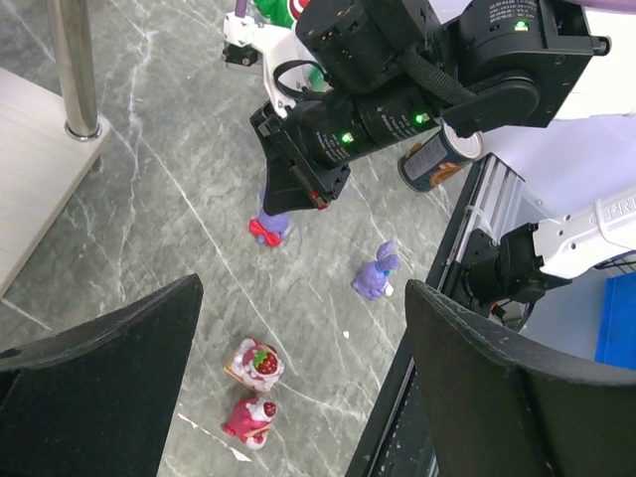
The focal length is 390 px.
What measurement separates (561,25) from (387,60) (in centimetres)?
10.4

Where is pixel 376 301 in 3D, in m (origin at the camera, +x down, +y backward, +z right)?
(0.081, -0.519, 0.079)

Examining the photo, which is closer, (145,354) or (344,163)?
(145,354)

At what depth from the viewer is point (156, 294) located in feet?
0.400

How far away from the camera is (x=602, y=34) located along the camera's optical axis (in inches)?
8.58

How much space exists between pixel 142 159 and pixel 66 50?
184 mm

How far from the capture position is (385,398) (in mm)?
478

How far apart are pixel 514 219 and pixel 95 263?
2.201ft

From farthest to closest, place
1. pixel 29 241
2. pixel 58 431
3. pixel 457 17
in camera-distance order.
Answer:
pixel 29 241
pixel 457 17
pixel 58 431

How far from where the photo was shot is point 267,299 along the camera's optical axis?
0.455 metres

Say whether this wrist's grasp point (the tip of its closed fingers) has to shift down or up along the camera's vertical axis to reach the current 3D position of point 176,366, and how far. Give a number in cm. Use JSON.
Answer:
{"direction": "down", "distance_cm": 2.3}

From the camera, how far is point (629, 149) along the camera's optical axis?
2.063ft

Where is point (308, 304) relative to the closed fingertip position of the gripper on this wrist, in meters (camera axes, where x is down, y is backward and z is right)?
(0.060, -0.326, -0.004)

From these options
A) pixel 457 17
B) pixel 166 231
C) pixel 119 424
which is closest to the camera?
pixel 119 424

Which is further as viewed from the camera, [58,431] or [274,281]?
[274,281]

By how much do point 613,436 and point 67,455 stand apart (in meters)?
0.090

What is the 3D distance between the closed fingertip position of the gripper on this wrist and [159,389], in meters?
0.060

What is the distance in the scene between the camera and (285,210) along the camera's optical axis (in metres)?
0.401

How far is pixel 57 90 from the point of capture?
434 mm

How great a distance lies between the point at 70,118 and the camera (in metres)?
0.340

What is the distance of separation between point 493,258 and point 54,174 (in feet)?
1.761

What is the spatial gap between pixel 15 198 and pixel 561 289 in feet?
2.608

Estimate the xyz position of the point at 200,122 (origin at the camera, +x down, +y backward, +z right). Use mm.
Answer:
(-152, -499, -150)

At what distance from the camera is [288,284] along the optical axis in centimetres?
47.3

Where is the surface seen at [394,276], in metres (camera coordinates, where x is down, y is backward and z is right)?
(0.050, -0.547, 0.109)

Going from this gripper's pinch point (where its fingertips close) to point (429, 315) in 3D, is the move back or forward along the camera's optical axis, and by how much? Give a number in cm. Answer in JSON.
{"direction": "back", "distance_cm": 3.4}

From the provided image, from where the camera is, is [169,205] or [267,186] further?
[169,205]
